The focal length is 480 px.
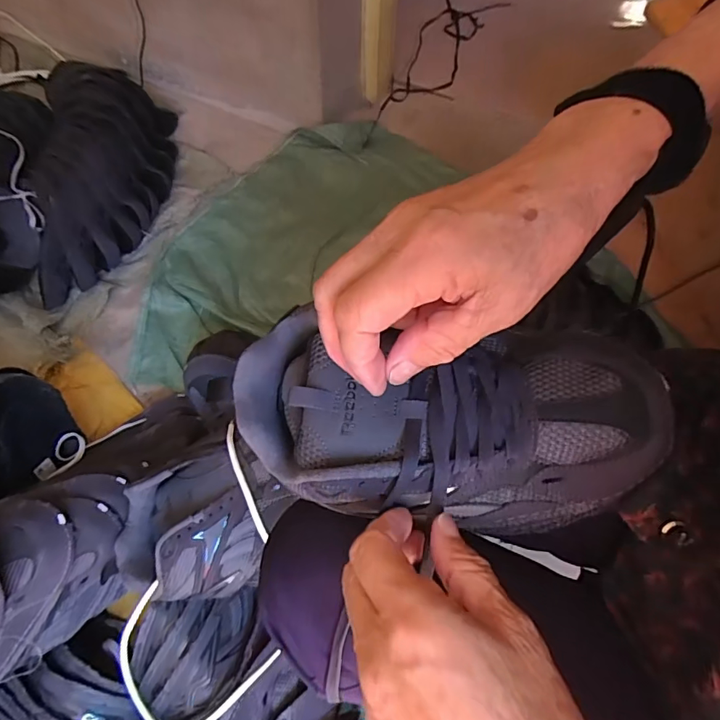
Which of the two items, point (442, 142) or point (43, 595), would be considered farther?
point (442, 142)

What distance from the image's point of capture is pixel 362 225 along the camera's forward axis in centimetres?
96.0

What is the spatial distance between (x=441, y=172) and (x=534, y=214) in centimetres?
92.9

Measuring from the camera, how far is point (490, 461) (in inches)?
9.93

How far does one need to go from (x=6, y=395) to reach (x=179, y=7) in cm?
81.5

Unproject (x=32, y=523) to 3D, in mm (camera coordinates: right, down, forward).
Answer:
(-327, 164, 480)

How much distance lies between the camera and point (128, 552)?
515 mm

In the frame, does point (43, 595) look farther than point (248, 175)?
No

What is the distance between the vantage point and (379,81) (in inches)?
44.25

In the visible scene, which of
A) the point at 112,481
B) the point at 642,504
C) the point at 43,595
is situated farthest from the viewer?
the point at 112,481

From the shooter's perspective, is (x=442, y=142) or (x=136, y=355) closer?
(x=136, y=355)

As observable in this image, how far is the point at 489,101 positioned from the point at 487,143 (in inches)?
3.89

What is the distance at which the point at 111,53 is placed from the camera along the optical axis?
3.670 ft

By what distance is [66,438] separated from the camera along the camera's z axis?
0.683 metres

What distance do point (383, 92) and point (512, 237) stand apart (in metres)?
1.123

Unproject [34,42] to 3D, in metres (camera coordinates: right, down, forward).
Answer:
(-0.788, -0.770, 1.162)

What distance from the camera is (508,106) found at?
117.9cm

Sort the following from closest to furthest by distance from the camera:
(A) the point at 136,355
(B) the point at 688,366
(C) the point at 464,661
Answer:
(C) the point at 464,661
(B) the point at 688,366
(A) the point at 136,355

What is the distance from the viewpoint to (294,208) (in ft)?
3.243

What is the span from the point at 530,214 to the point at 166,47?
1156mm

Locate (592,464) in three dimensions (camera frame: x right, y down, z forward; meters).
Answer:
(0.125, 0.056, 0.259)

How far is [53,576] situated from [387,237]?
515 mm

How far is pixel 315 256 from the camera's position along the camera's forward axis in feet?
3.097
